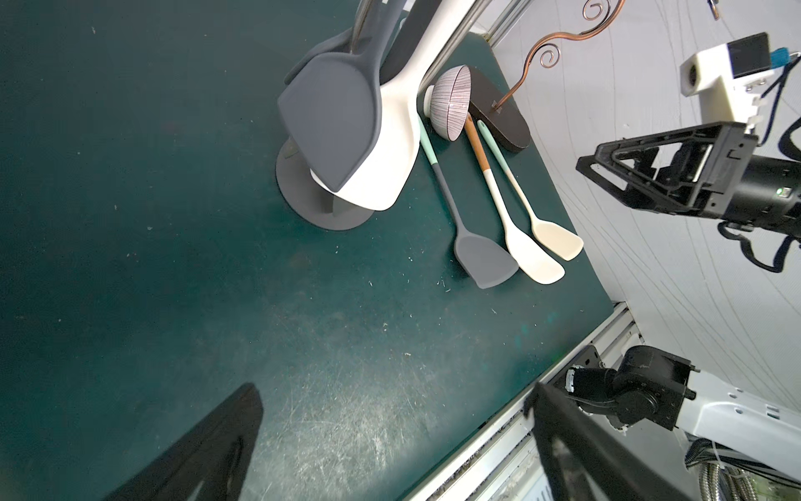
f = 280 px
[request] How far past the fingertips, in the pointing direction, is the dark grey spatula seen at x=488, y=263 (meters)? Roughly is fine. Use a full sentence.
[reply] The gripper's remaining advance to be level with the dark grey spatula seen at x=488, y=263 is 0.30m.
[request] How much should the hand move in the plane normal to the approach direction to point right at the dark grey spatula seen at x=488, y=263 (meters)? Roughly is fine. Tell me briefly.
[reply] Shift 0.14m right and 0.13m down.
